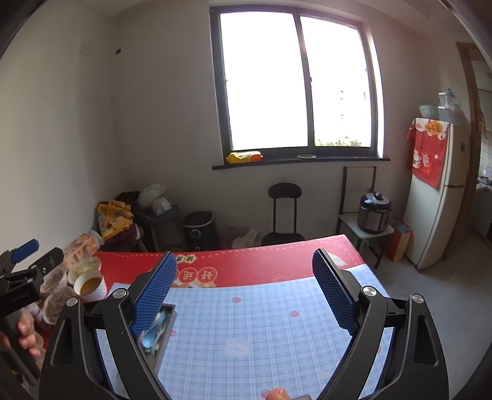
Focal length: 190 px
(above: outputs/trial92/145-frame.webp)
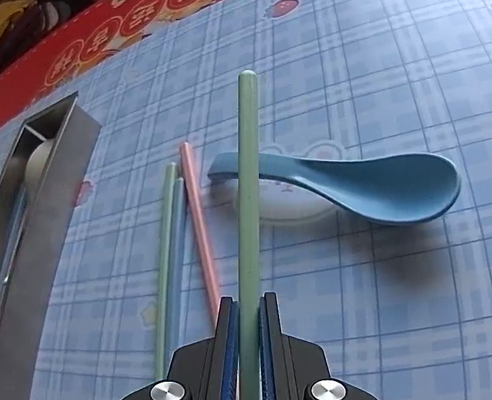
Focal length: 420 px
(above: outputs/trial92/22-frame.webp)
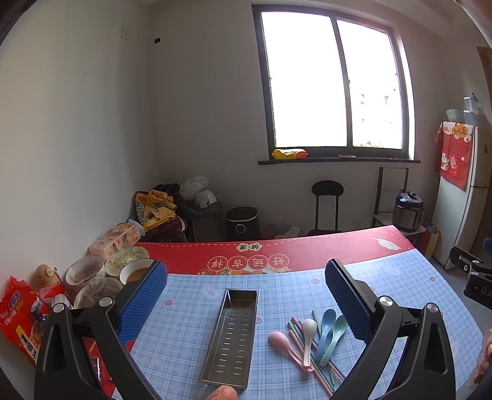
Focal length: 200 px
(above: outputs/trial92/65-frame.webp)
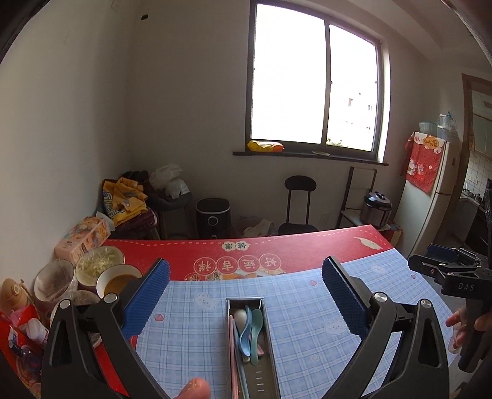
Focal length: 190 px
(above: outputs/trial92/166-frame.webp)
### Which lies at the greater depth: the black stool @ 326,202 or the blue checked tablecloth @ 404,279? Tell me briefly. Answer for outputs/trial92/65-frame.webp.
The black stool, I'd say.

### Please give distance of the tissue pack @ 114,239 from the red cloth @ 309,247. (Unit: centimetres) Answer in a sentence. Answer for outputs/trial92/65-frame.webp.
My estimate is 82 cm.

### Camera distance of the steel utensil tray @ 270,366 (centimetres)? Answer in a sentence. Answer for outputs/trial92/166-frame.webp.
It's 27 cm away.

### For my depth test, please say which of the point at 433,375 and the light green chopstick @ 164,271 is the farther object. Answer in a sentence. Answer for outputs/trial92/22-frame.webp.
The light green chopstick @ 164,271 is the more distant one.

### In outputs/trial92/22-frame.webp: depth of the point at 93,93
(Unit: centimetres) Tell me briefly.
Estimated at 41 cm.

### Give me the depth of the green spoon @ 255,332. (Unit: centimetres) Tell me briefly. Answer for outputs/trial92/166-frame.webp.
36 cm, roughly.

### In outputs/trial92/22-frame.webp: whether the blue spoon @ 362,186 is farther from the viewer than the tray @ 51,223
No

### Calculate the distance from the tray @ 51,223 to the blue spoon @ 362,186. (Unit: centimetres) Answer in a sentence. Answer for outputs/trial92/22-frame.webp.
They're about 23 cm apart.

